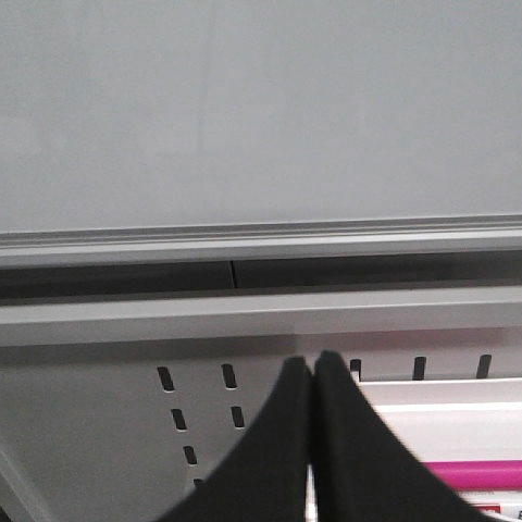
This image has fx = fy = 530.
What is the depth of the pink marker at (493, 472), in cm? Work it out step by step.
Real size ≈ 1.6 cm
Opposite edges: (493, 460), (494, 490)
Apparent size = √((494 - 493)² + (490 - 460)²) = 30 px
Depth = focal length × real size / apparent size = 530 × 1.6 / 30 = 28.3 cm
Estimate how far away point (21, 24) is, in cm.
21.7
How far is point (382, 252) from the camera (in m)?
0.265
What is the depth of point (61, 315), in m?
0.299
